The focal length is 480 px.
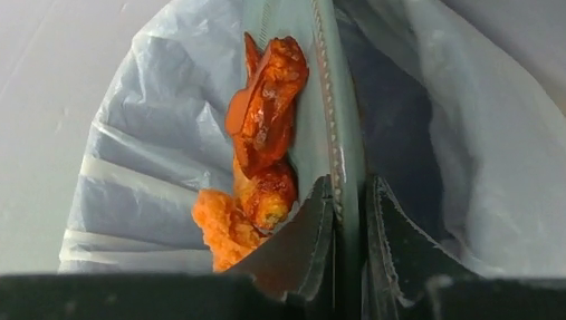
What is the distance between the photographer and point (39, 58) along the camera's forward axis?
1.673ft

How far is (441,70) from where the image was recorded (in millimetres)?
179

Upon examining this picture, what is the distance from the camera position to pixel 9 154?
0.550m

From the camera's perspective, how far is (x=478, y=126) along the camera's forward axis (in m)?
0.164

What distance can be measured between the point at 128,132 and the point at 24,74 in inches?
10.32

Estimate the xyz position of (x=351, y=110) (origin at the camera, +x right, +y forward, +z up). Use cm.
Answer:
(1.7, 11.8, 1.2)

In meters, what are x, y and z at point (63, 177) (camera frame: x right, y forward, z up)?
(-0.249, 0.601, -0.019)

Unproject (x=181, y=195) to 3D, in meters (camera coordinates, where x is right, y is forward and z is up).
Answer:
(-0.065, 0.333, -0.023)

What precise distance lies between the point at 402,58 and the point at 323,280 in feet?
0.620

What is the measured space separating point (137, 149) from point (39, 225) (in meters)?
0.368

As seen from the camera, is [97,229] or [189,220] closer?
[97,229]

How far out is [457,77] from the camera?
0.173m

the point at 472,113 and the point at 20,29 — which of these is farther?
the point at 20,29

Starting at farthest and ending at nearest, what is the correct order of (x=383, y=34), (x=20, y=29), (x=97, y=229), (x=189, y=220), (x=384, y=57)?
1. (x=20, y=29)
2. (x=189, y=220)
3. (x=97, y=229)
4. (x=384, y=57)
5. (x=383, y=34)

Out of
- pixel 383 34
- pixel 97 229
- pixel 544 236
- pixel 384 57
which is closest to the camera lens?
pixel 544 236

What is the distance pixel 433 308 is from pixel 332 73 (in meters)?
0.094

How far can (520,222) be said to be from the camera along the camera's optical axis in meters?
0.153

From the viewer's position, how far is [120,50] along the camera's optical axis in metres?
0.551

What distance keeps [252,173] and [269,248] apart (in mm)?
135

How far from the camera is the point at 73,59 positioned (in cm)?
52.9

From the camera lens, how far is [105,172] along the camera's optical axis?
0.310 metres

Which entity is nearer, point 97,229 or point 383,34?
point 383,34

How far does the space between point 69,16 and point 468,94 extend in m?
0.448
